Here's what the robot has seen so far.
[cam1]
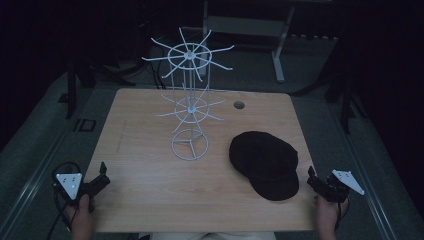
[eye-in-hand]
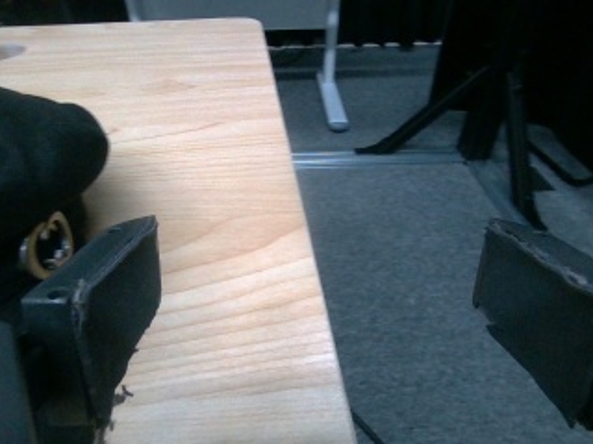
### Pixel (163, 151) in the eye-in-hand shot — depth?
about 23.5 centimeters

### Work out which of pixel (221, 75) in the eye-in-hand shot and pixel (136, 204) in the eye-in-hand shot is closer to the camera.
pixel (136, 204) in the eye-in-hand shot

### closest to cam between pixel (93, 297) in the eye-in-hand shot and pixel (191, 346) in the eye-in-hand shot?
pixel (93, 297) in the eye-in-hand shot

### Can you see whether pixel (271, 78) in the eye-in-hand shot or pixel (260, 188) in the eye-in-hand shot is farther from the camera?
pixel (271, 78) in the eye-in-hand shot

